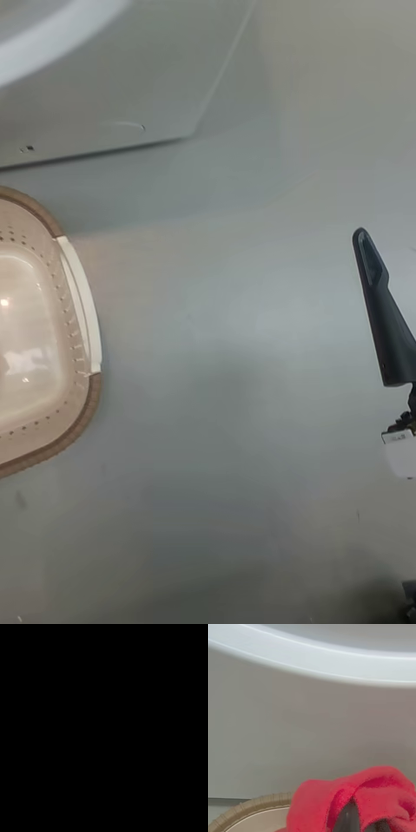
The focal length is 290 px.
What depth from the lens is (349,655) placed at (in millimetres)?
181

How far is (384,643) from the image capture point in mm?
174

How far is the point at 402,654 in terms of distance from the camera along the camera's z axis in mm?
181

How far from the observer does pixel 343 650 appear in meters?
0.18

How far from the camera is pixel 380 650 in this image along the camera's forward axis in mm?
181

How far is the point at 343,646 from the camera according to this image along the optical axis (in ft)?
0.59

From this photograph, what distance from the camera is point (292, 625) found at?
0.18 meters
